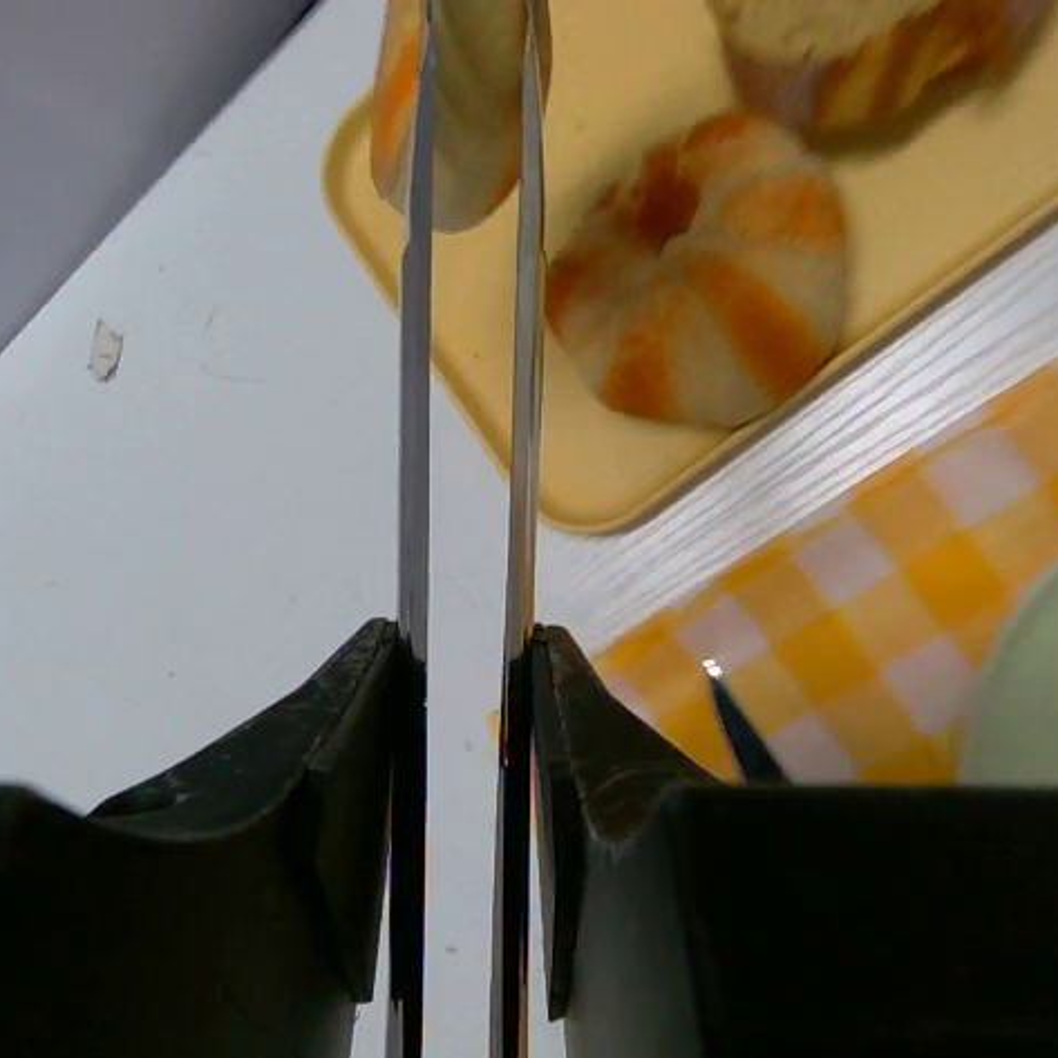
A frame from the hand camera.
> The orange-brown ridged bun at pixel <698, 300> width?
10.2 centimetres
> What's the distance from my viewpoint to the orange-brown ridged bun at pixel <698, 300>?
28.1 centimetres
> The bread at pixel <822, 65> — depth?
27.1 centimetres
